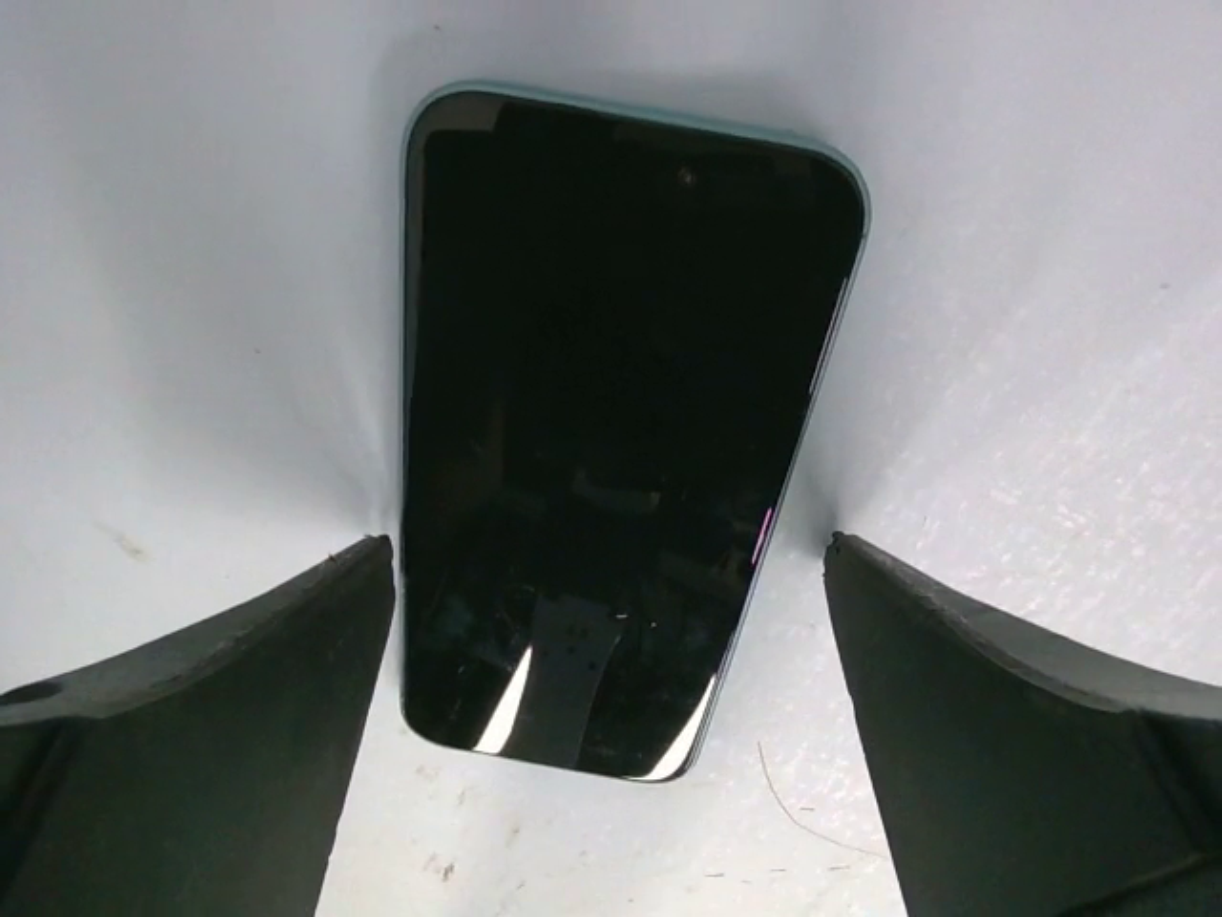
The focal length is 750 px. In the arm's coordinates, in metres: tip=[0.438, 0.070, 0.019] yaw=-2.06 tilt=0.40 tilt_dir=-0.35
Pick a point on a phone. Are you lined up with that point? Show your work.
Phone: at (625, 281)
Spot straight below the gripper: (608, 550)
Gap right in the image ≈ 0.004 m
Gap up in the image ≈ 0.054 m
Image right, in the arm's axes = (cos(yaw), sin(yaw)) = (cos(-2.06), sin(-2.06)) = (-0.470, -0.883)
Image up, in the arm's axes = (-sin(yaw), cos(yaw)) = (0.883, -0.470)
Move = gap right × image right + gap up × image up = 0.004 × (-0.470, -0.883) + 0.054 × (0.883, -0.470) = (0.046, -0.029) m
Target = tip + move = (0.438, 0.070) + (0.046, -0.029) = (0.484, 0.041) m
Length of the move = √(0.046² + (-0.029)²) = 0.054 m
Lined up (within 0.02 m)? 0.054 ≥ 0.02, so no
